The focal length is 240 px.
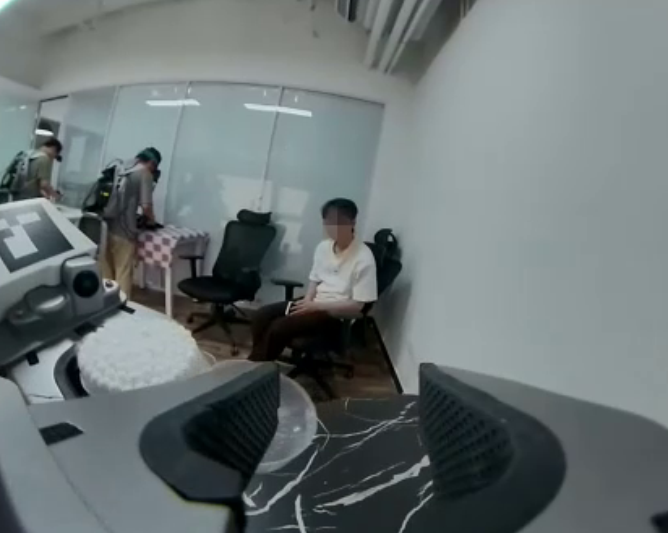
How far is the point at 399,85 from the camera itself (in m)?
2.275

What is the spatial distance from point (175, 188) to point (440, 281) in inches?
114.79

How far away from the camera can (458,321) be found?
3.522ft

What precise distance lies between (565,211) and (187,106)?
11.350 ft

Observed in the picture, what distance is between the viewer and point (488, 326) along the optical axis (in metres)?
0.842

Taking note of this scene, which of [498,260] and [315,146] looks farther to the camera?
[315,146]

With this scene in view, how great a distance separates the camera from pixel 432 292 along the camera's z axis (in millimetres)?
1412

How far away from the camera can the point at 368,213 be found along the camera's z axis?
2.620 metres

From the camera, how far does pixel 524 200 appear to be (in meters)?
0.713

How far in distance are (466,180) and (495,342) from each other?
0.830 metres

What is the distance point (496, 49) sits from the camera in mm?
824

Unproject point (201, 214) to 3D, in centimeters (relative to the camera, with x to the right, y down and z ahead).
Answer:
(-152.2, -57.3, 260.1)

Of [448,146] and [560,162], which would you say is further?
[448,146]

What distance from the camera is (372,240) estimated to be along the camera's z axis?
104.23 inches

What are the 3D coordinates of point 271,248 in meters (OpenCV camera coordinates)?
(-0.695, -0.192, 2.690)

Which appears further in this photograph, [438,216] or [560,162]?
[438,216]

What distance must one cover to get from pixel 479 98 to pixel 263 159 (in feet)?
7.055

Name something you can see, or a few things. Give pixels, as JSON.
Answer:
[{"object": "clear round plastic lid", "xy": [292, 412]}]
